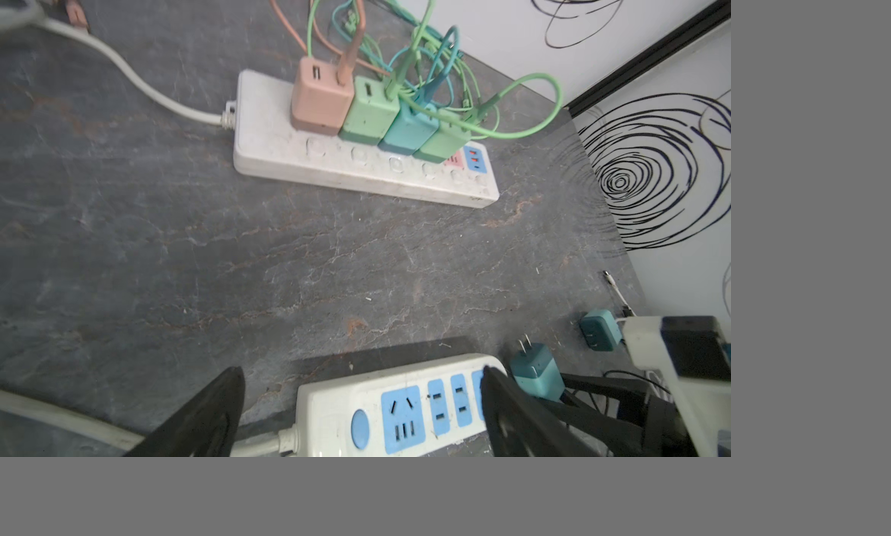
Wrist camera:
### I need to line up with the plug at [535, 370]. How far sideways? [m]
right by 0.169 metres

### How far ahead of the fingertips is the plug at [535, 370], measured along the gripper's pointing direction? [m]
0.101 metres

